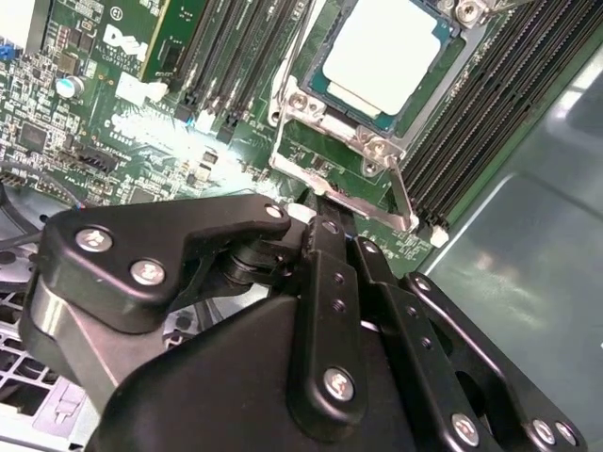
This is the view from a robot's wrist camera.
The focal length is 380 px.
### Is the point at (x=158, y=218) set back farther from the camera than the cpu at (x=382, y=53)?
No.

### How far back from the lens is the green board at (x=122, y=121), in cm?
About 18.3 centimetres.

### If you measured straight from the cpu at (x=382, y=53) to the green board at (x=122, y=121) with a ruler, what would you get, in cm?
About 12.8 centimetres.

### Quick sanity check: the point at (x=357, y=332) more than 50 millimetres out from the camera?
Yes.

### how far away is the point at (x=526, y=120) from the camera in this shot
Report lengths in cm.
About 19.0 centimetres.

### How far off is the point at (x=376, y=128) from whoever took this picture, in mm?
About 185 millimetres.

